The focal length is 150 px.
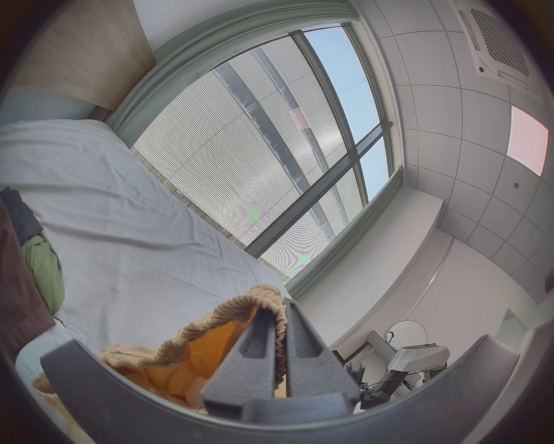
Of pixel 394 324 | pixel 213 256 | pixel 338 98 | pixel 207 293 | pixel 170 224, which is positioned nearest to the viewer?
pixel 207 293

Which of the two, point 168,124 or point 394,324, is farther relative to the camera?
point 394,324

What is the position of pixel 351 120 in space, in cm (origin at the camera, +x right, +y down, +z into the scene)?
(90.2, -120.9, 144.8)

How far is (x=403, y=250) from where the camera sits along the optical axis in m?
1.629

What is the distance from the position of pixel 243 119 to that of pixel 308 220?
1164 mm

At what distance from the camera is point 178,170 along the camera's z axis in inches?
36.61

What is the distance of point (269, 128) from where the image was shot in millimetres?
1115

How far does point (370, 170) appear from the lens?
186.2cm

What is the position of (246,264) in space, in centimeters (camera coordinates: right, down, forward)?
(-22.2, 31.0, 107.7)

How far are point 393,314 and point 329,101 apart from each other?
9.878 feet

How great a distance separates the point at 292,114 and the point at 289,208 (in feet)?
2.983

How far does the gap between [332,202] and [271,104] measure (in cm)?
123.0

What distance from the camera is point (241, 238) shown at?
1.441 meters

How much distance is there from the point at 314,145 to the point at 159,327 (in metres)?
1.651

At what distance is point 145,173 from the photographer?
67.6 cm

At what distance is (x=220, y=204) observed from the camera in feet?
3.934

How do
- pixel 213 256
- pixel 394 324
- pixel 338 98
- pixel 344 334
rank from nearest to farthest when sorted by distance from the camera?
1. pixel 213 256
2. pixel 338 98
3. pixel 344 334
4. pixel 394 324

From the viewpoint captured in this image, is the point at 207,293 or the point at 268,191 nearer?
the point at 207,293

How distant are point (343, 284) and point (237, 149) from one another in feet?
6.593

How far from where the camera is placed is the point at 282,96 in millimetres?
1030

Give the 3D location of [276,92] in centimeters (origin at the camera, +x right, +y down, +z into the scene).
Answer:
(0.3, -107.7, 99.4)

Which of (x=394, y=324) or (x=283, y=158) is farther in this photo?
(x=394, y=324)

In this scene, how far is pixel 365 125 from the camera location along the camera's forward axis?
62.06 inches
